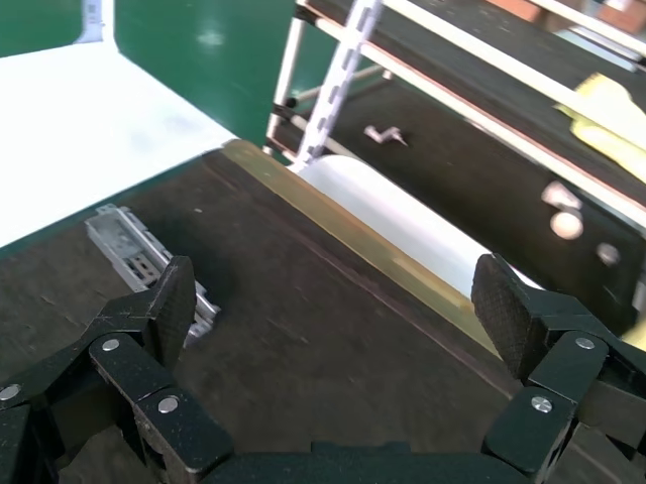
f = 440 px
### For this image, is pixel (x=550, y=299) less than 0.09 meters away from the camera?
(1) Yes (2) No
2

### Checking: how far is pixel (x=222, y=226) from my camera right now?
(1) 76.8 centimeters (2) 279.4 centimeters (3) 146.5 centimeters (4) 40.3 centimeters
4

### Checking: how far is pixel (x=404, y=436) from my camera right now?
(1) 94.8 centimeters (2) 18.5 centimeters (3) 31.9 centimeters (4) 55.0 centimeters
3

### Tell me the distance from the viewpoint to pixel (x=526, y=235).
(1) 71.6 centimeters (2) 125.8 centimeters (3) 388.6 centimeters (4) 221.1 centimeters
2

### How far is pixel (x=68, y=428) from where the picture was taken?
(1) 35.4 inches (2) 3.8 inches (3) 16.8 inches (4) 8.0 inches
2

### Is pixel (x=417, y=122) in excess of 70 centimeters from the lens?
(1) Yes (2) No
1

